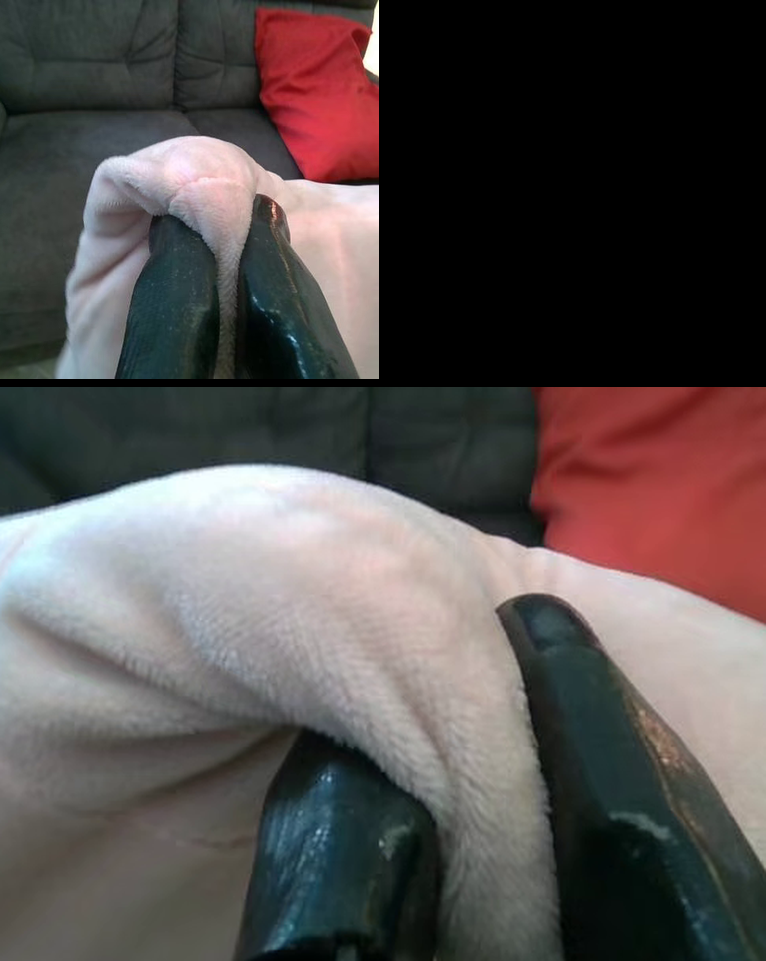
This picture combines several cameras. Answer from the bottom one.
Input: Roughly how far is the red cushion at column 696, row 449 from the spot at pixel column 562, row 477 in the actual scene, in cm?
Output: ~16.0 centimetres.
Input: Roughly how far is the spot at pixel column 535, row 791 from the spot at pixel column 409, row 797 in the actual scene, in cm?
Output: ~1.3 centimetres.
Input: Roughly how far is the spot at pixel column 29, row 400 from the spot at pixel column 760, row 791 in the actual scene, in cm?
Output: ~103.2 centimetres.
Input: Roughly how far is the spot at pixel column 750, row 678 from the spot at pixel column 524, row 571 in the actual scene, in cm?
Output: ~4.1 centimetres.
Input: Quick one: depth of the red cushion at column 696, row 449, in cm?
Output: ~76.5 centimetres.
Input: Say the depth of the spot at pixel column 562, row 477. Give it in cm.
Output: ~78.3 centimetres.
